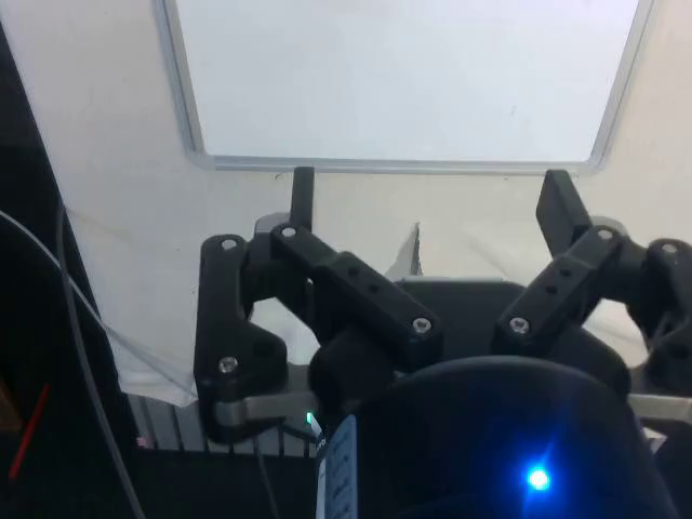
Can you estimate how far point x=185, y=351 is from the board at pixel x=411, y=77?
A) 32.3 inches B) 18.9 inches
B
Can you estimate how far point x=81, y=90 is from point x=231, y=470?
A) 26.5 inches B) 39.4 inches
A
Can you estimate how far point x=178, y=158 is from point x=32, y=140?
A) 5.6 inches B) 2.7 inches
A
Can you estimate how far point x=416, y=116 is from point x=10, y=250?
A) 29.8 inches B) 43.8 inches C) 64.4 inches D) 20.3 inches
D
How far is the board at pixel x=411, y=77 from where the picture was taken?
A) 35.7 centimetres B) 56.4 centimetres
B
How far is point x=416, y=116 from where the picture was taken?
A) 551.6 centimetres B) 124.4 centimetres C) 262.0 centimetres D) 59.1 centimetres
D
